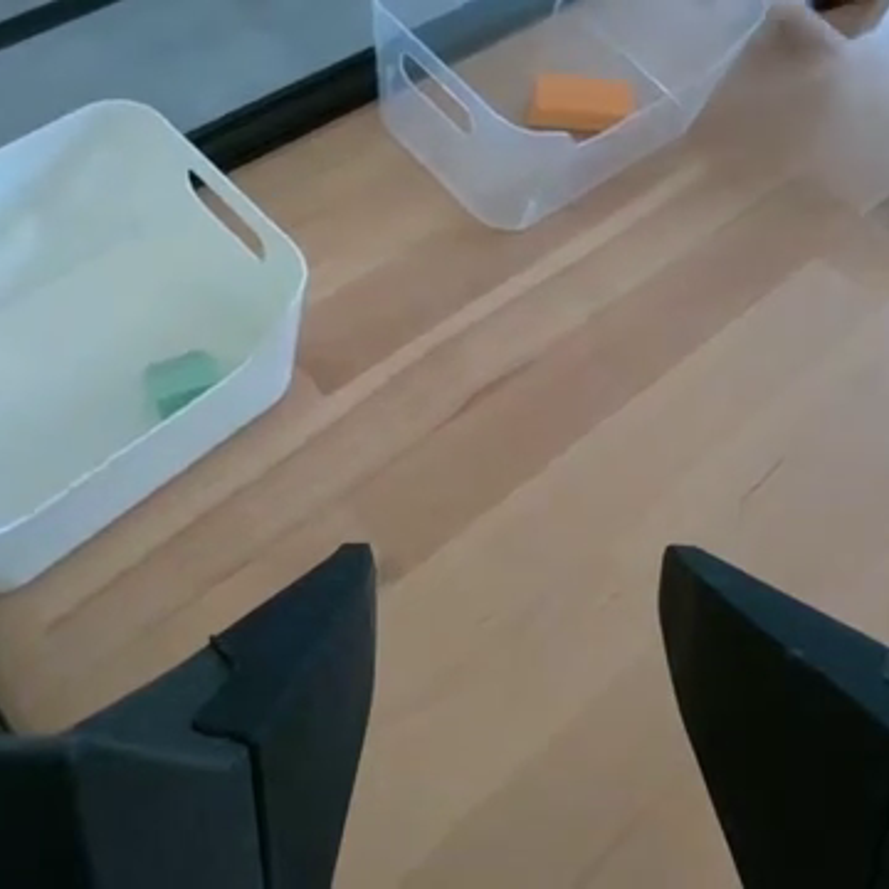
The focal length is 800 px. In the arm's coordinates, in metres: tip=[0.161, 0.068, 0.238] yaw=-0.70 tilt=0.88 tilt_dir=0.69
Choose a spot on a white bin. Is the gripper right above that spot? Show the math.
White bin: pixel (11, 346)
Going straight down, the gripper lands at: (338, 793)
Offset right in the picture ≈ -0.162 m
Offset up in the picture ≈ 0.185 m
Picture right, in the arm's axes = (cos(yaw), sin(yaw)) = (cos(-0.70), sin(-0.70)) = (0.765, -0.644)
Picture up, in the arm's axes = (-sin(yaw), cos(yaw)) = (0.644, 0.765)
Move = offset right · picture right + offset up · picture up = -0.162 · (0.765, -0.644) + 0.185 · (0.644, 0.765) = (-0.005, 0.246) m
New position = tip + move = (0.161, 0.068) + (-0.005, 0.246) = (0.156, 0.314) m
Length of the move = √((-0.005)² + 0.246²) = 0.246 m
Lined up (within 0.02 m)? 0.246 ≥ 0.02, so no
